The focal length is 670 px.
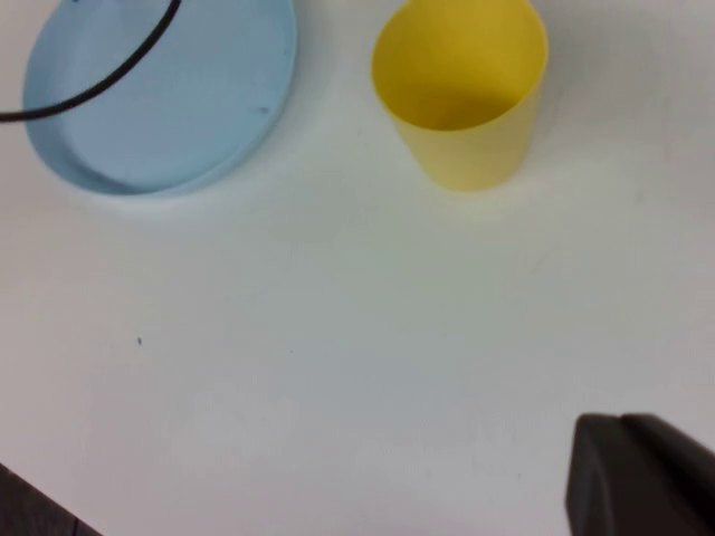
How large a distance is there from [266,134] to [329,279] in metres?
0.101

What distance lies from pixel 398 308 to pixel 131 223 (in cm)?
17.5

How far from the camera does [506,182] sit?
35.9cm

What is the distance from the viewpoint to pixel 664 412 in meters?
0.312

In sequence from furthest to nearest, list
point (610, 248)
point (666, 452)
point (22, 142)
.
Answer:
1. point (22, 142)
2. point (610, 248)
3. point (666, 452)

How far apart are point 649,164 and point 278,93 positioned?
21.2 cm

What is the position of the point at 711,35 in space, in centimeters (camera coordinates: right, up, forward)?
(19.1, 12.7, 35.7)

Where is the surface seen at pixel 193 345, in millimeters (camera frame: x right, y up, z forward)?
(-87, -39, 380)

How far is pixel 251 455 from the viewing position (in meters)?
0.354

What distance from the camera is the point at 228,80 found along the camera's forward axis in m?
0.421

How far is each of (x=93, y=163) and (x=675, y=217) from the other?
33.8 cm

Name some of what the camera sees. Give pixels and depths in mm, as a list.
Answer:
- cup (460,91): 363 mm

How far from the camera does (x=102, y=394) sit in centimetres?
38.6

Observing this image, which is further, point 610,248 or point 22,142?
point 22,142

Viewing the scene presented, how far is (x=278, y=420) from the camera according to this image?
14.00 inches

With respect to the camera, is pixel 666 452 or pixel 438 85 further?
pixel 438 85

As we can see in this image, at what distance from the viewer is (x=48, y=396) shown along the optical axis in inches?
15.54

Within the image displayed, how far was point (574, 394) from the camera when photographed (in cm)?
32.3
